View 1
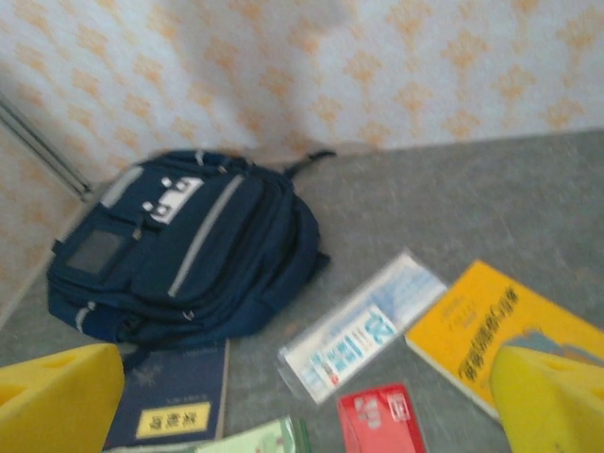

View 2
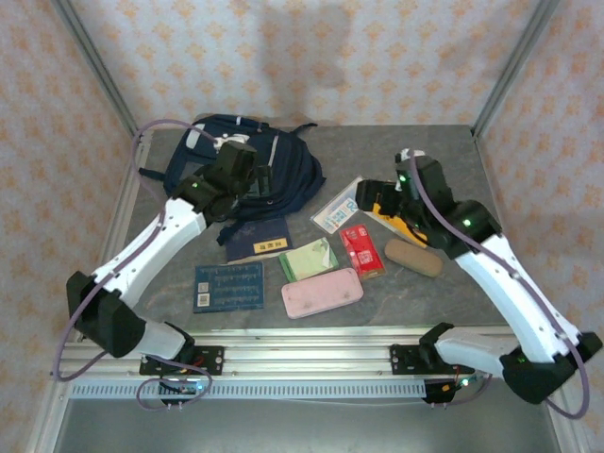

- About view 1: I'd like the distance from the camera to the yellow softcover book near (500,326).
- 40.8 centimeters
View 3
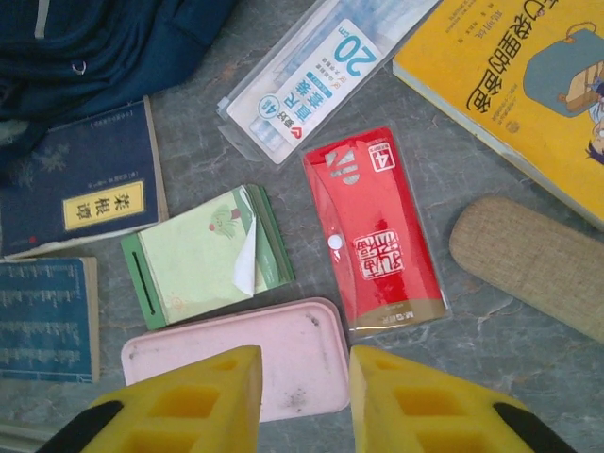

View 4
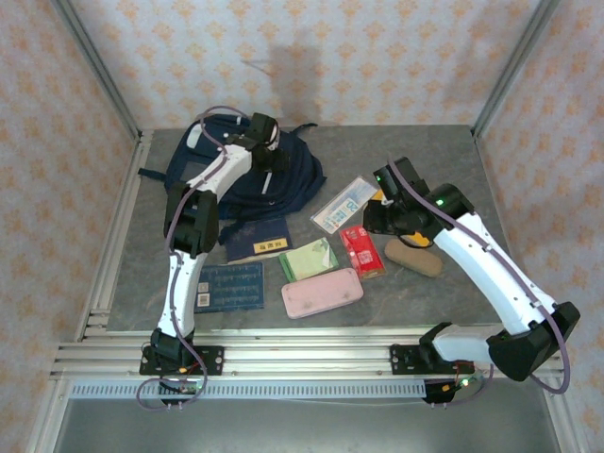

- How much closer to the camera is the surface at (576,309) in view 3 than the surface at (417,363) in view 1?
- 17.5 centimeters
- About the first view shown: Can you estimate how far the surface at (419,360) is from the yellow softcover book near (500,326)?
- 9.8 centimeters
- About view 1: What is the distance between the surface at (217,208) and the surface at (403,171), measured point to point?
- 31.1 centimeters
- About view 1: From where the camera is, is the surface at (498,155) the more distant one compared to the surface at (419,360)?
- Yes
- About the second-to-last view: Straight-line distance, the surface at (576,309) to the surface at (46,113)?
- 48.5 centimeters
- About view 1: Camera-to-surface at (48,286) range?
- 61.6 centimeters
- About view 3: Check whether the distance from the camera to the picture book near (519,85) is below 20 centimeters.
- No
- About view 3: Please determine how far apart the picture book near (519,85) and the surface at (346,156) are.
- 13.9 centimeters
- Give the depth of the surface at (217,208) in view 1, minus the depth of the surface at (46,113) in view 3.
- 19.7 centimeters
